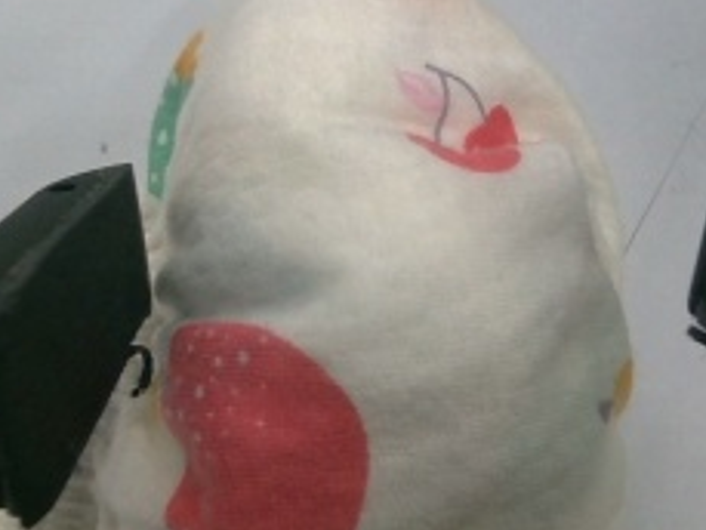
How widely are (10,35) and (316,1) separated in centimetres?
9.6

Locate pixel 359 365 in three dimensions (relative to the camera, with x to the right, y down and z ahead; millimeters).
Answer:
(1, 10, 67)

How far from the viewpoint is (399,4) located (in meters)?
0.09

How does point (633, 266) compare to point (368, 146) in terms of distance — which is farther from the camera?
point (633, 266)

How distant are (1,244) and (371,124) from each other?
0.141 ft

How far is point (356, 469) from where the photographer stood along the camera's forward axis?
0.07 meters

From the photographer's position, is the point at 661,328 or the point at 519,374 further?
the point at 661,328

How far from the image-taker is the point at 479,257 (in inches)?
2.73

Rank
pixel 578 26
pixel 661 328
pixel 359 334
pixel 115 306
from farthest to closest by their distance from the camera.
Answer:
pixel 578 26, pixel 661 328, pixel 115 306, pixel 359 334

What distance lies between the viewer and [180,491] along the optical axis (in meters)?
0.07

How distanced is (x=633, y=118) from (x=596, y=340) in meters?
0.14

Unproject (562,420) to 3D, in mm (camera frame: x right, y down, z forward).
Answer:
(22, 16, 70)

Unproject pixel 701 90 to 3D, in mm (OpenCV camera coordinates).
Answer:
(106, -53, 199)

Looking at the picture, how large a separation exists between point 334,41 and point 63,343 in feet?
0.16

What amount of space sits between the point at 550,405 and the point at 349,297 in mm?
25

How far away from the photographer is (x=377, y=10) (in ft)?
0.30

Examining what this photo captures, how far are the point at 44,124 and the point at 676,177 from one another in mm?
160

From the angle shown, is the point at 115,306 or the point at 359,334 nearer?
the point at 359,334

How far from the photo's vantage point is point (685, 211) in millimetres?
177

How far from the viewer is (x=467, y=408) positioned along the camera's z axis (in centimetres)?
7.4

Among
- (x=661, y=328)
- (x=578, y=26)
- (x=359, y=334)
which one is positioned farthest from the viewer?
(x=578, y=26)

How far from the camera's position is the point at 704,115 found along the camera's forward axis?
195 millimetres

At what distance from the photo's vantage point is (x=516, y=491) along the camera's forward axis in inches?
2.67
